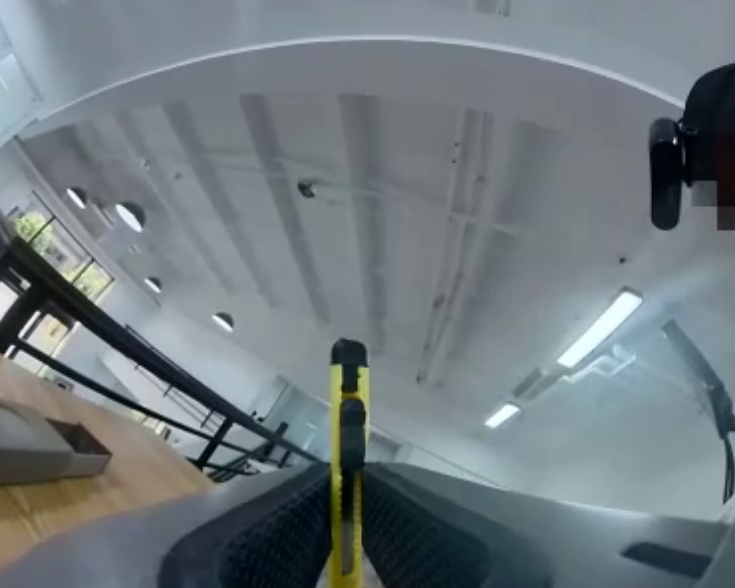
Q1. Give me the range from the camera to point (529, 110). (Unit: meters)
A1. Depth: 0.879 meters.

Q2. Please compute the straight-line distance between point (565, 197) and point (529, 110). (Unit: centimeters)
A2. Around 182.2 centimeters, point to point.

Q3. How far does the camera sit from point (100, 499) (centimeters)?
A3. Estimated at 33.8 centimeters.

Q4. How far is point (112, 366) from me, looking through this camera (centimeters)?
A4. 618.5 centimeters, roughly.

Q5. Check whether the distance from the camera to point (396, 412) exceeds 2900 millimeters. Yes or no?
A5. yes

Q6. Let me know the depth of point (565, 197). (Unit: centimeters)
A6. Depth: 229.5 centimeters.

